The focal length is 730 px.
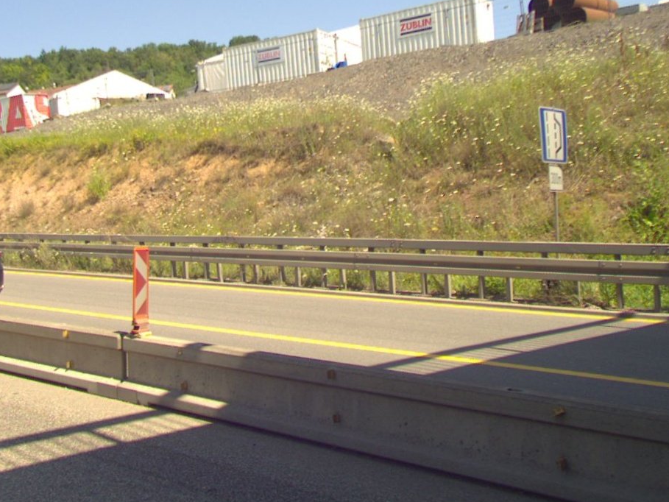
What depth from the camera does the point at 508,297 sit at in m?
11.9

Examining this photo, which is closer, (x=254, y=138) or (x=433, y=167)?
(x=433, y=167)

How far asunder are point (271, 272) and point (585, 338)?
7880 millimetres

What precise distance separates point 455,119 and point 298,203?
15.1 ft

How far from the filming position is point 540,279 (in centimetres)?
1184

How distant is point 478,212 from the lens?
16.5 m

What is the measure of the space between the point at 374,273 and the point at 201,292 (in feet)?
11.2

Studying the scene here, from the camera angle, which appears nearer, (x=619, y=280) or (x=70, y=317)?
(x=70, y=317)

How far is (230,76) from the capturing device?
137ft

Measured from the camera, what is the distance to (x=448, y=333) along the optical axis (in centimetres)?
904

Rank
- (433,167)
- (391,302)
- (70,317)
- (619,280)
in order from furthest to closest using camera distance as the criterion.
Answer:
(433,167) > (391,302) > (619,280) > (70,317)

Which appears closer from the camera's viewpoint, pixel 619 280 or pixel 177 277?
pixel 619 280

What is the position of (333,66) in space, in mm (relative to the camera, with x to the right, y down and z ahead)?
(-107, -10157, 41644)

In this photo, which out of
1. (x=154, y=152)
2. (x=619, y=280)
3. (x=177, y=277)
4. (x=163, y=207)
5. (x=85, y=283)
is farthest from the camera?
(x=154, y=152)

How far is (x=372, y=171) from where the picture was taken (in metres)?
20.6

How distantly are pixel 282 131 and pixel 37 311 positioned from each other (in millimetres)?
13248

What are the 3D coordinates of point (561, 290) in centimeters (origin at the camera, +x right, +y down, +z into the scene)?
(333, 56, 1171)

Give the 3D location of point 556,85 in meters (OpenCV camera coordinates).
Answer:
(5.59, -4.16, 19.73)

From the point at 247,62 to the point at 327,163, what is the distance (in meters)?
22.3

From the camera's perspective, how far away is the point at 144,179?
82.1 ft

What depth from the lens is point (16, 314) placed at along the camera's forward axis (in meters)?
10.7

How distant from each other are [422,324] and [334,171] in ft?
31.5

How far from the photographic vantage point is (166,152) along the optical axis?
25552 millimetres
